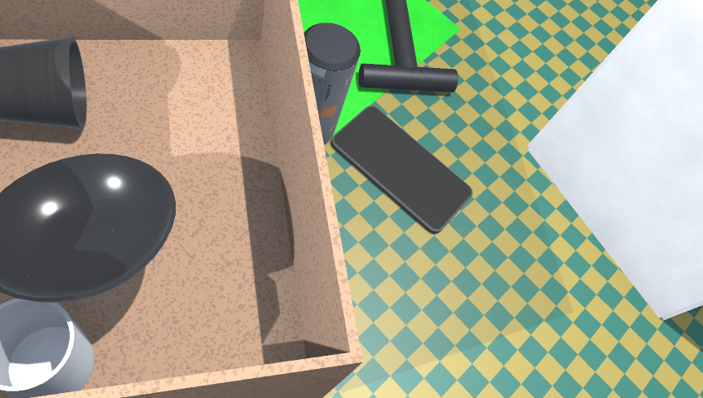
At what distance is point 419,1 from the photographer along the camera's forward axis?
2.452 ft

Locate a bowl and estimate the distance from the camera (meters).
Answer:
(81, 226), 0.469 meters

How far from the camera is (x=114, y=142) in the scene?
0.573 metres

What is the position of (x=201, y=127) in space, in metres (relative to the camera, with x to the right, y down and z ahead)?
(-0.153, -0.073, 0.600)

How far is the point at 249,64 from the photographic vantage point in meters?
0.647

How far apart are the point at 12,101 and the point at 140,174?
13.9cm

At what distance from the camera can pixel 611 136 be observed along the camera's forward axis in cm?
57.2

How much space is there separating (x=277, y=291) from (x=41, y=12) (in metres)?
0.356

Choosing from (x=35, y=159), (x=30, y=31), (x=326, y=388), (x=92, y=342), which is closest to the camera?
(x=326, y=388)

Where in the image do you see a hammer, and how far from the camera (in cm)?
(404, 60), 66.7 cm

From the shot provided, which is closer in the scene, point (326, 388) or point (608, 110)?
point (326, 388)

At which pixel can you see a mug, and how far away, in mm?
(41, 350), 476 mm

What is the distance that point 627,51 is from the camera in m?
0.519

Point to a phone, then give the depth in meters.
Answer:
[402, 168], 0.623 meters

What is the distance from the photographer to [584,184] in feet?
2.059

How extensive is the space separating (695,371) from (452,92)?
15.37 inches

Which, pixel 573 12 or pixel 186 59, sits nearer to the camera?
pixel 186 59

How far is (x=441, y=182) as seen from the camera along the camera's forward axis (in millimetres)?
625

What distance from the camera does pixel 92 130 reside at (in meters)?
0.574

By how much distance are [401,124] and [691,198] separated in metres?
0.292

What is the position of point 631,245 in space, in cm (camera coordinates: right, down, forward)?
(28.8, 4.8, 60.7)
